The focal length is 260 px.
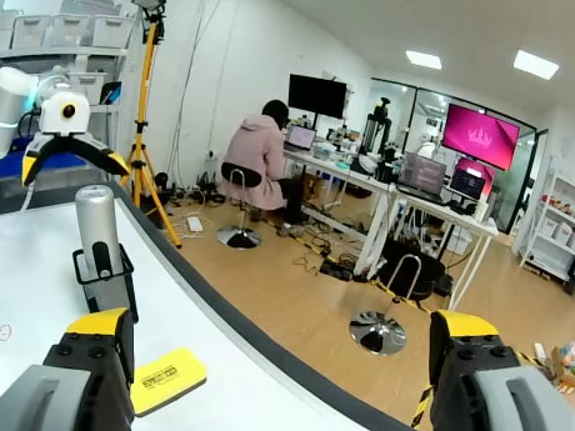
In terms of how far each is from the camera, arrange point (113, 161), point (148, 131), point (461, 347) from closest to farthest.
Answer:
point (461, 347) < point (113, 161) < point (148, 131)

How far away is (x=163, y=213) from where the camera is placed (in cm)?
171.1

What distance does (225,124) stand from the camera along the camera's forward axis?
117.31 inches

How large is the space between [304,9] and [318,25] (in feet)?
1.759

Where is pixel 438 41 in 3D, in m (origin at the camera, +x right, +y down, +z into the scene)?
(2.218, -2.473, 2.737)

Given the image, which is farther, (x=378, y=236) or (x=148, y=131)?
(x=148, y=131)

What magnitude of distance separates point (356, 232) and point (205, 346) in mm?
2070

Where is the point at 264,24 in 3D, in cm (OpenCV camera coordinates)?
(-28.7, -246.1, 274.3)

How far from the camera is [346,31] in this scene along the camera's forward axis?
349.6cm

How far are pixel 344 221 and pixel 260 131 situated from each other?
1.684 m

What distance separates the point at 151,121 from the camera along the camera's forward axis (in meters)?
2.276

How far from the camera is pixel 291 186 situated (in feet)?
7.017

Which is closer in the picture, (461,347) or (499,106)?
(461,347)

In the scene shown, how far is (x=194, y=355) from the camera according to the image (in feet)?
0.900

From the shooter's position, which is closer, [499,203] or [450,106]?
[450,106]

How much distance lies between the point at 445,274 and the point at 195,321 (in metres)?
2.491

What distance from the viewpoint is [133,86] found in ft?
6.302

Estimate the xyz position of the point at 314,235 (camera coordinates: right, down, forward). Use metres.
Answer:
(0.256, 0.192, 2.507)

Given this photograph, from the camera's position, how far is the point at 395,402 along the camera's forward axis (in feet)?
3.159

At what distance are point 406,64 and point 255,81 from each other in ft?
10.777

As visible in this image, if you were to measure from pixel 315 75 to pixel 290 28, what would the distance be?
3.157 feet

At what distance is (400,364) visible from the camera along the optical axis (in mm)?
1208

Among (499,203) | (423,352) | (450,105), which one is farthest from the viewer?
(499,203)
